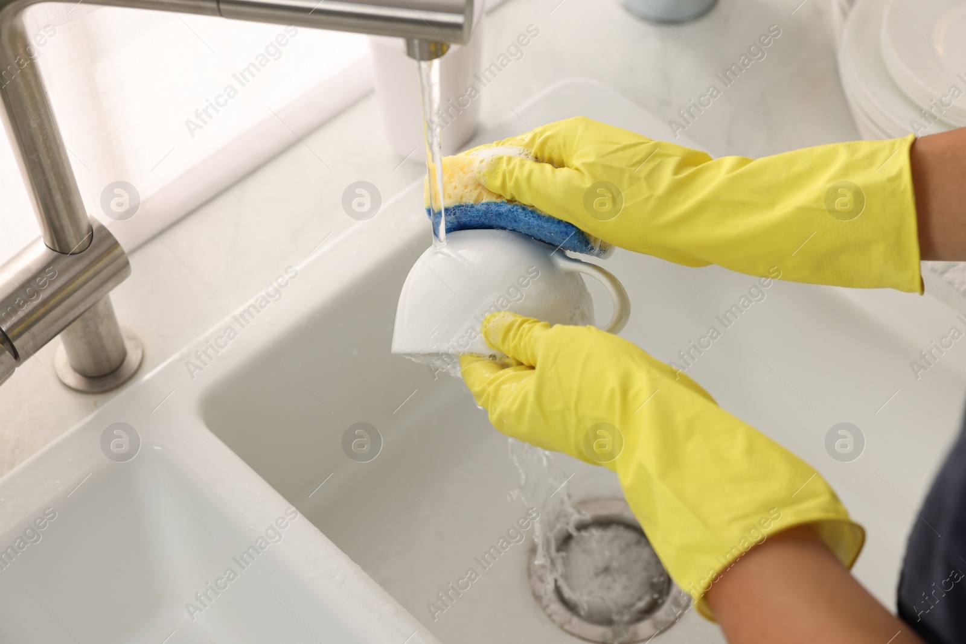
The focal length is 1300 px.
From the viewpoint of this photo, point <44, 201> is 65.1 cm away.
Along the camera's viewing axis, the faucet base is 77.2 cm out.
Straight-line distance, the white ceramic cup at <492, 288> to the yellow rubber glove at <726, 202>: 13.6 cm.
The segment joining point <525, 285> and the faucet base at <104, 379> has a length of 26.8 cm.
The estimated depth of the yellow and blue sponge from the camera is 71.1 cm.
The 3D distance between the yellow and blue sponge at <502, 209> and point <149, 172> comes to 26.2 cm.
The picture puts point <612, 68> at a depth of 98.0 cm.
